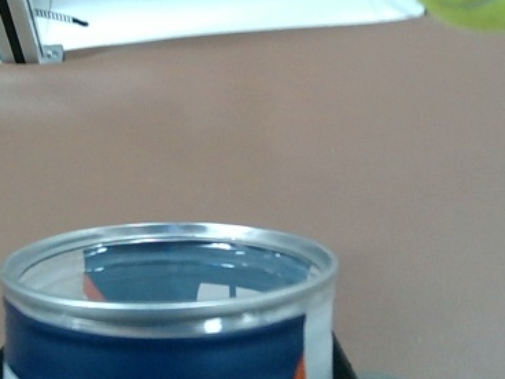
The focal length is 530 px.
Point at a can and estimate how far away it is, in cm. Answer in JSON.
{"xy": [170, 345], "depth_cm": 9.9}
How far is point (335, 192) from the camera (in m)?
0.469
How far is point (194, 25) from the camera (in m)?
0.649
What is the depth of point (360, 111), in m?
0.539
